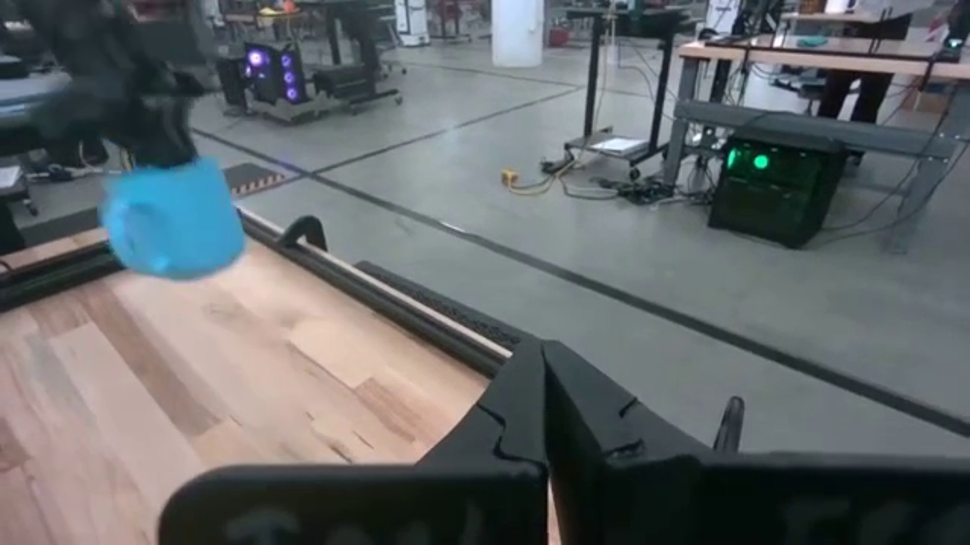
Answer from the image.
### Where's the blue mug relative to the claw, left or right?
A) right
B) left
B

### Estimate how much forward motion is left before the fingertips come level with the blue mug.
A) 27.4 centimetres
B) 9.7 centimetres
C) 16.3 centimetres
A

